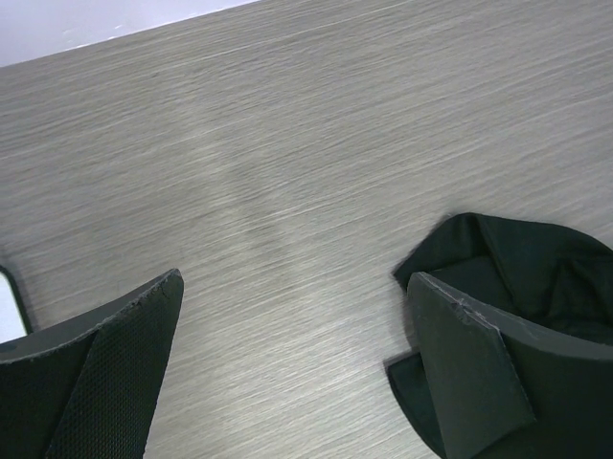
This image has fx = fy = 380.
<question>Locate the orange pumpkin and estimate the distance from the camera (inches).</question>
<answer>I don't see an orange pumpkin.</answer>
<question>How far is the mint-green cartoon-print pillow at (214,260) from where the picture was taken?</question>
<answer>There isn't a mint-green cartoon-print pillow in this view.</answer>
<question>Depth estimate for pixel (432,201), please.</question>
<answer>roughly 14.7 in</answer>
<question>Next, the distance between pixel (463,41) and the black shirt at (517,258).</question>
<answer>roughly 9.1 in</answer>
